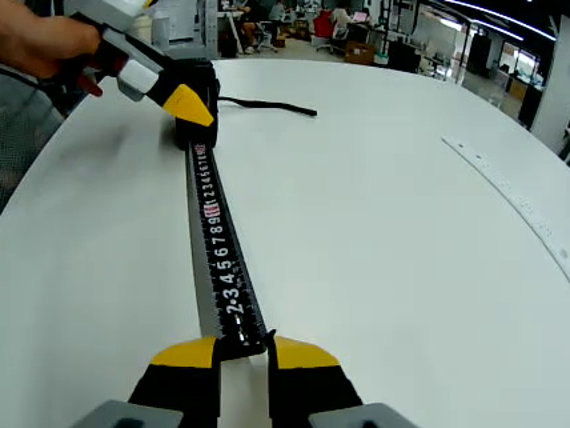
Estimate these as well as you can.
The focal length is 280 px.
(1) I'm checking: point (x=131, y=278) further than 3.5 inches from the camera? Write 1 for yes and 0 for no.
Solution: 1
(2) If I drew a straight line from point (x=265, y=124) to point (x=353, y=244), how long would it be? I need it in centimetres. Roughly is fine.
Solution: 20 centimetres
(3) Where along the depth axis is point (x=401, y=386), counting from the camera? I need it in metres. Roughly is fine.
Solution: 0.13 metres
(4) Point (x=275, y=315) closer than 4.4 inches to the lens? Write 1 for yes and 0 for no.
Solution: 0
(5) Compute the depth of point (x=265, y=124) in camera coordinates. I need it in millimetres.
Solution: 335 millimetres
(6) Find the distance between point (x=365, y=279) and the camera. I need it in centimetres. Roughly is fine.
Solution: 18 centimetres
